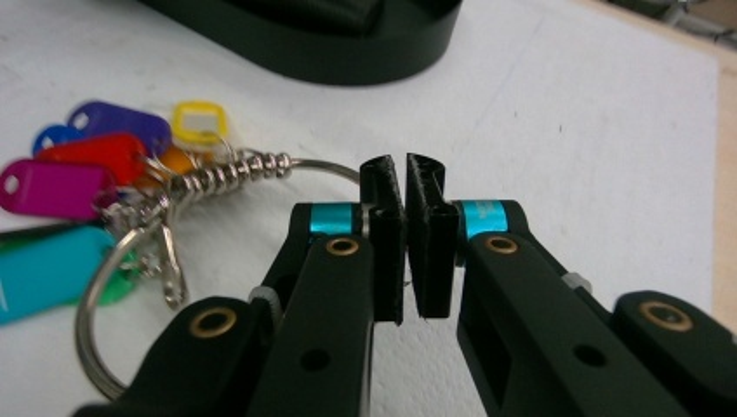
Out of the point at (134, 355) and the point at (564, 174), which is closer in?
The point at (134, 355).
Is it the case that the point at (395, 386) is closer to the camera than the point at (473, 225)? (yes/no)
No.
How far would I have to move to get from the point at (134, 355) to the point at (79, 86) in a straight line?
Around 141 mm.
Looking at this photo, is the point at (176, 287) or the point at (298, 145) farther from where the picture was taken?
The point at (298, 145).
Say whether the point at (79, 86) is located less than 100 mm from the camera that shot this. (yes/no)
No.
How far do you reckon the point at (176, 287) is from the point at (564, 174)?
Around 178 mm.
